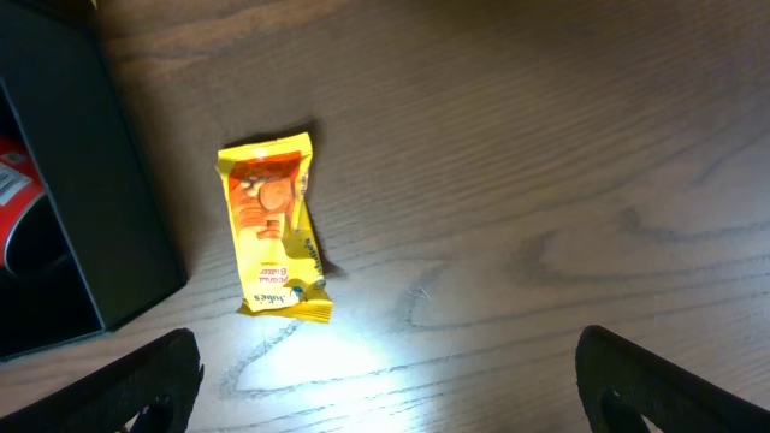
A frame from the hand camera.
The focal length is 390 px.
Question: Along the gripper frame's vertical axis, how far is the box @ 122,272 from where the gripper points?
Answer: down: 4.8 cm

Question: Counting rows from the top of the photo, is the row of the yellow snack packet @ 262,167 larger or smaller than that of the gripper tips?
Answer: smaller

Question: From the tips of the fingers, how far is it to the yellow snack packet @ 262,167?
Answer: 17.9 cm

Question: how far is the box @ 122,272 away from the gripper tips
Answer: 19.0 cm

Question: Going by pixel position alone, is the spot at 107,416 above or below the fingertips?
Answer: below

